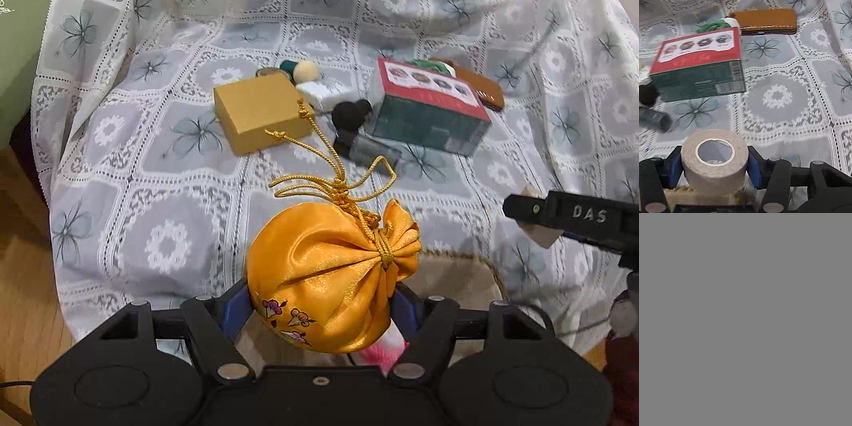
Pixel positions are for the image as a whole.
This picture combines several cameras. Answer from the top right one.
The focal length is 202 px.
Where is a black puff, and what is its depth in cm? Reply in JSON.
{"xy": [646, 93], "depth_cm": 31.3}
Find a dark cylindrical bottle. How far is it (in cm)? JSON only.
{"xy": [649, 115], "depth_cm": 27.5}
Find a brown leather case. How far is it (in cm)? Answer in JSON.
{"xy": [764, 20], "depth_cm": 38.8}
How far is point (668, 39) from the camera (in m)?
0.478
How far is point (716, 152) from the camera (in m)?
0.125
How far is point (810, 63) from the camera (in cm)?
28.6
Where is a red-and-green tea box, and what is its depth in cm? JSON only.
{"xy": [700, 69], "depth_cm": 26.9}
